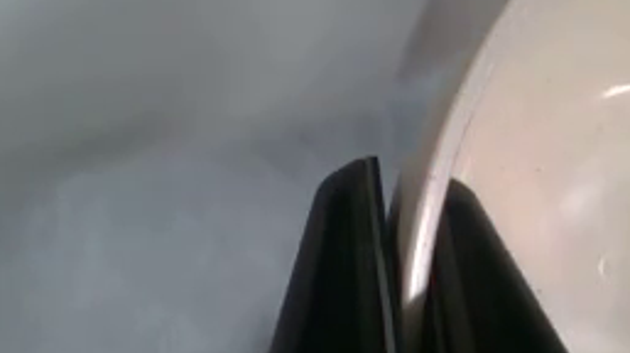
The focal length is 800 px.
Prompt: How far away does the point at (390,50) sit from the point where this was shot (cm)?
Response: About 50.5 centimeters.

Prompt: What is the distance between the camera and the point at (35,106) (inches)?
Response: 16.7 inches from the camera.

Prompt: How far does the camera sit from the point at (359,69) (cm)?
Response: Estimated at 52.2 centimeters.

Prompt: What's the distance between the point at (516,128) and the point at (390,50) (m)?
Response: approx 0.365 meters

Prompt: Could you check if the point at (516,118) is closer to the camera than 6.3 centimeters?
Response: No.

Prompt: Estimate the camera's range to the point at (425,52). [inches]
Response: Estimated at 22.7 inches.

